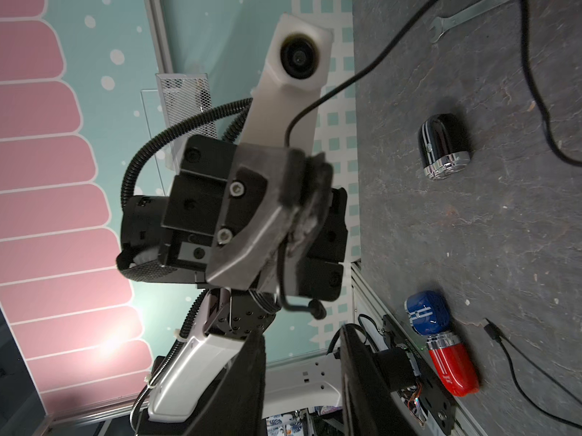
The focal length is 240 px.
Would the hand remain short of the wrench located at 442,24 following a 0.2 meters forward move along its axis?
yes
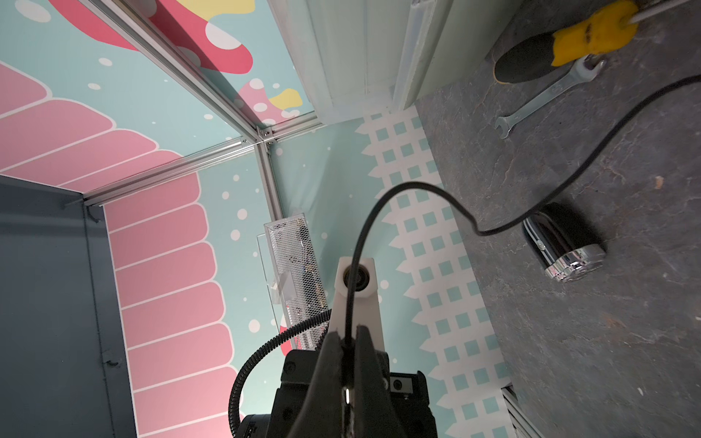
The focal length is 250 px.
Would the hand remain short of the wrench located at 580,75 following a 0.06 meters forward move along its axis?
yes
